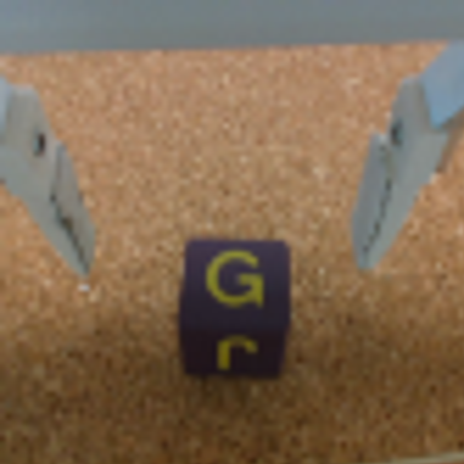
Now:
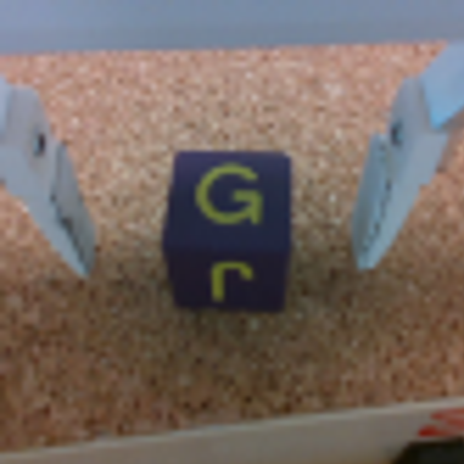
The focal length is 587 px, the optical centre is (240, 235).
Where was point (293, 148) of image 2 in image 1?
[286, 224]
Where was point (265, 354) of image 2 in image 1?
[266, 418]
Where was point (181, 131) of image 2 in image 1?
[185, 208]
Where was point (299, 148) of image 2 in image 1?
[291, 224]
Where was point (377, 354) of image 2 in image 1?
[365, 418]
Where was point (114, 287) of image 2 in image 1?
[129, 356]
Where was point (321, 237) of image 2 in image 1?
[313, 309]
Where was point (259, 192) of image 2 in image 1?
[261, 276]
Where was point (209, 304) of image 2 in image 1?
[214, 371]
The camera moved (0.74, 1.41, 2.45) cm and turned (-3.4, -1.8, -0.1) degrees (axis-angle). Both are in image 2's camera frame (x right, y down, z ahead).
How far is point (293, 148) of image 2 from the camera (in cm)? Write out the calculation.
Same point in image 1: (286, 224)
Lens distortion: small
With the camera's turn undone = (286, 224) rotated by (3.4, 1.8, 0.1) degrees = (305, 189)
Parallax in y = 189 − 148 = 41 px
Pixels from centre = 189 − 235 = -46 px
Depth = (focal length × move down − pixels from centre × move ahead) ÷ parallax = (587 × 1.41 − (-46) × 2.45) ÷ 41 = (827.67 − (-112.7)) ÷ 41 = 940.37 ÷ 41 = 22.9 cm
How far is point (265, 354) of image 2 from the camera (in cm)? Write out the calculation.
Same point in image 1: (266, 418)
Lens distortion: small
With the camera's turn undone = (266, 418) rotated by (3.4, 1.8, 0.1) degrees = (284, 381)
Parallax in y = 381 − 354 = 27 px
Pixels from centre = 381 − 235 = 146 px
Depth = (focal length × move down − pixels from centre × move ahead) ÷ parallax = (587 × 1.41 − 146 × 2.45) ÷ 27 = (827.67 − 357.7) ÷ 27 = 469.97 ÷ 27 = 17.4 cm
